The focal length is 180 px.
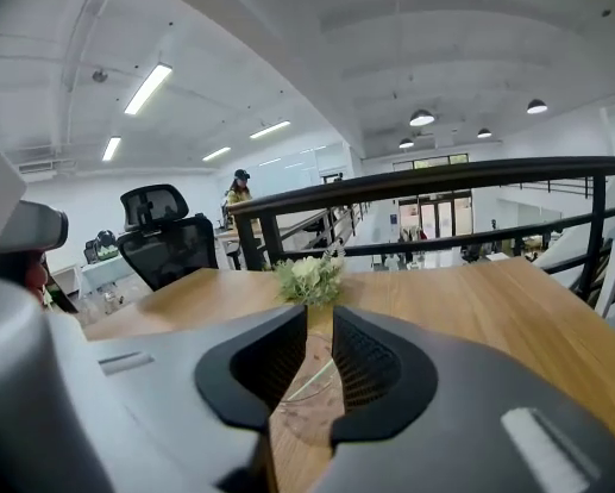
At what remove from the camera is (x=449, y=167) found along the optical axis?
1.330 feet

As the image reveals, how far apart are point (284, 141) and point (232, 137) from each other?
6.377ft

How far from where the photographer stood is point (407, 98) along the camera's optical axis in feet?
12.28

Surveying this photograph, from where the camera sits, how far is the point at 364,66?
8.523 feet

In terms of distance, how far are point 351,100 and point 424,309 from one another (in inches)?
223.11

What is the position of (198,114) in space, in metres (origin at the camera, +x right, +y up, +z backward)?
(-2.995, 3.356, -3.659)

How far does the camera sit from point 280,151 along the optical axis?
5.46 metres

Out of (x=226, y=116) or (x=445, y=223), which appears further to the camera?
(x=445, y=223)

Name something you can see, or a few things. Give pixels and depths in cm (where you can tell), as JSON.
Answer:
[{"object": "cup", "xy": [315, 392]}, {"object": "black railing", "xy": [478, 181], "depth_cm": 37.4}]

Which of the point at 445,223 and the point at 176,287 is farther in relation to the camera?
the point at 445,223

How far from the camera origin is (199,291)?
0.59 m

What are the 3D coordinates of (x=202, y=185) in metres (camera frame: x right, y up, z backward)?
(-3.985, 2.205, -6.085)

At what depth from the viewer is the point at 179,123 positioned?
3.70 m

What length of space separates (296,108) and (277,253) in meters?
5.48

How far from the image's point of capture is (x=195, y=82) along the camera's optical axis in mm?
2463

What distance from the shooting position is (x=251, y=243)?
0.82 meters

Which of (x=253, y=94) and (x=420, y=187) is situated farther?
(x=253, y=94)

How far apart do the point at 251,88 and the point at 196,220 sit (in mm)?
4339
